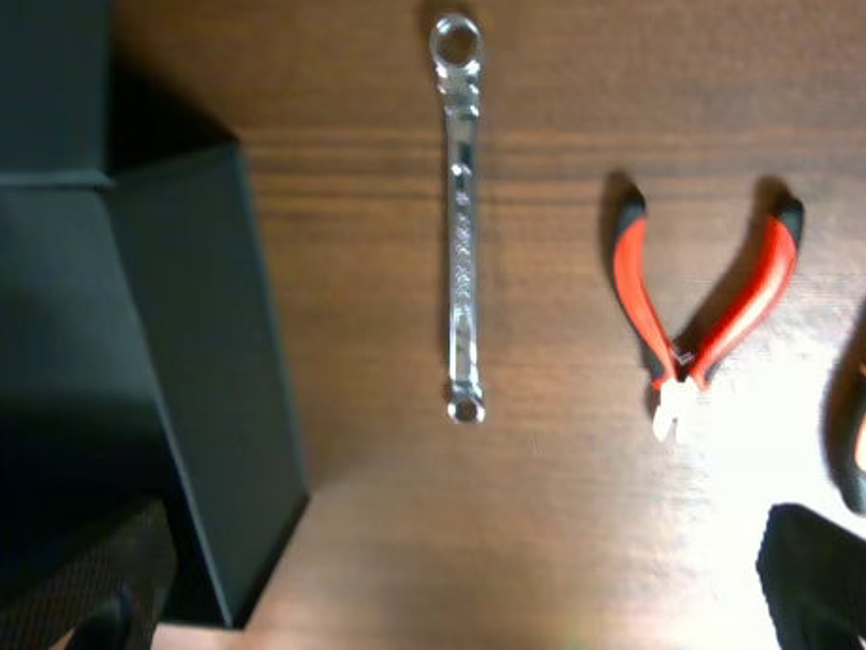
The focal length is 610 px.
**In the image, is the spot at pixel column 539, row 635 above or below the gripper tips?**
below

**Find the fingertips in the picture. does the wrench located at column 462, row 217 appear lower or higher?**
higher

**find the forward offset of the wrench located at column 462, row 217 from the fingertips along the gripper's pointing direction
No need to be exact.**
16 centimetres

